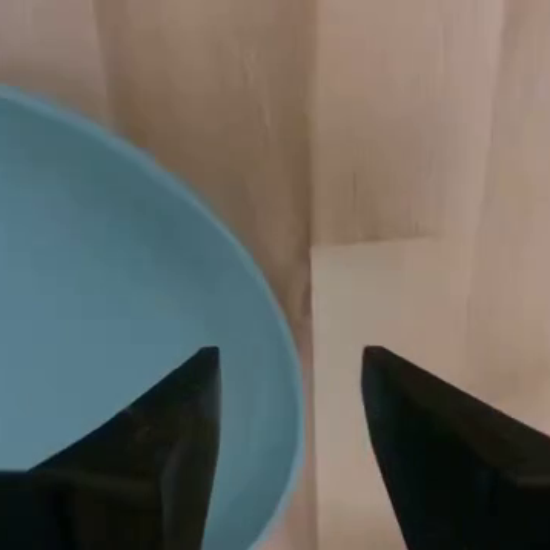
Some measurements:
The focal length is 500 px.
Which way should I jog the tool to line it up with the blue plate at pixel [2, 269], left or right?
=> left
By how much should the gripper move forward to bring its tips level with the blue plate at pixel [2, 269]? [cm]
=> 2.0 centimetres
